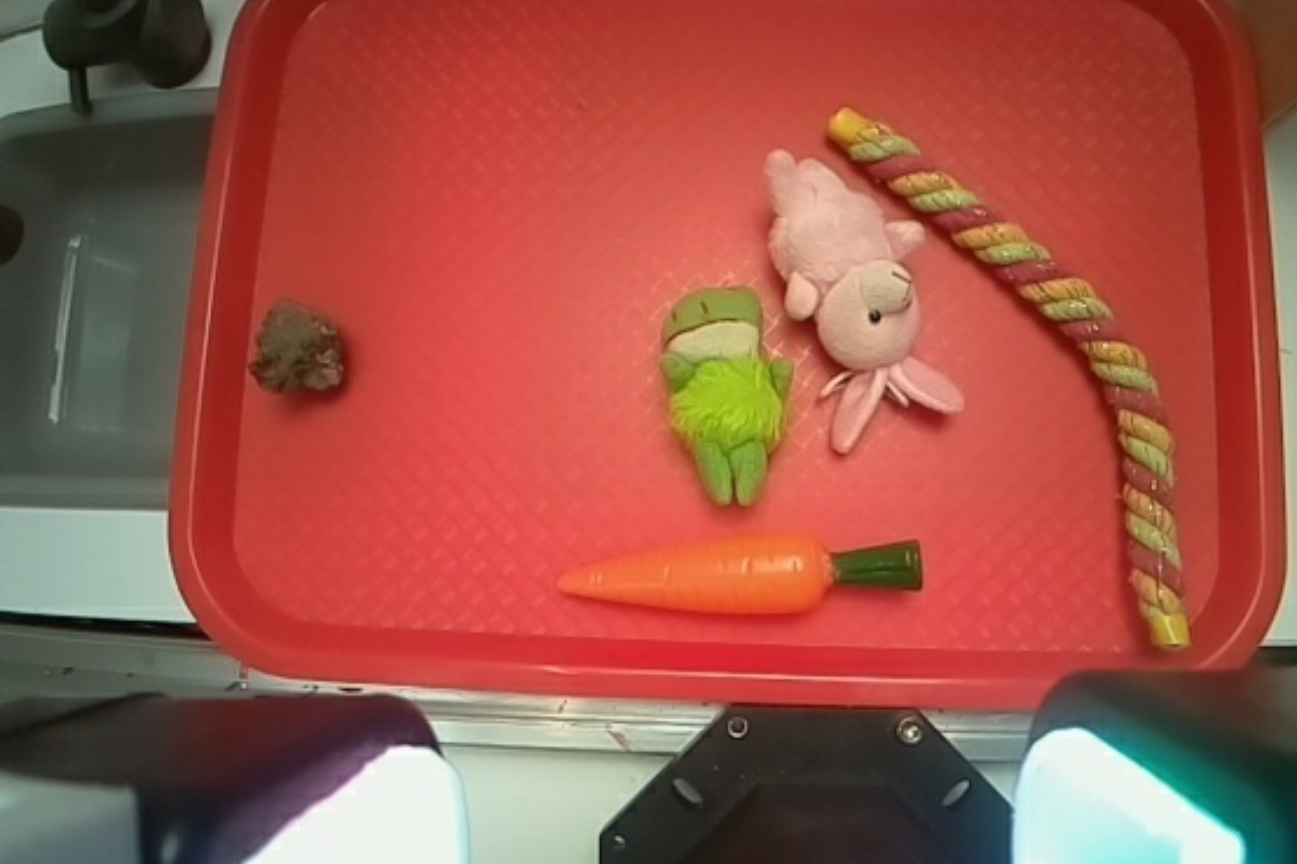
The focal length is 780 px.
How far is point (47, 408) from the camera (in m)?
0.317
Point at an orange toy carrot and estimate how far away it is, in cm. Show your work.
Pixel: (738, 577)
Opposite edges: (565, 574), (923, 574)
Size in pixels = 923 - 565 = 358 px
True size ≈ 12.7 cm
Distance from the camera = focal length × true size / size in pixels = 780 × 12.7 / 358 = 27.7 cm
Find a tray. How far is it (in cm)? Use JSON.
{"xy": [469, 104], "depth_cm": 31.1}
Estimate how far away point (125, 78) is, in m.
0.325
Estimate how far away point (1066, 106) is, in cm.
29.9
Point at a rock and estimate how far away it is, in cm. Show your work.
Pixel: (300, 350)
Opposite edges: (254, 346), (345, 346)
Size in pixels = 345 - 254 = 91 px
True size ≈ 3.3 cm
Distance from the camera = focal length × true size / size in pixels = 780 × 3.3 / 91 = 28.3 cm
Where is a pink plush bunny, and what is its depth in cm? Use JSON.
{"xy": [858, 293], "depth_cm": 26.9}
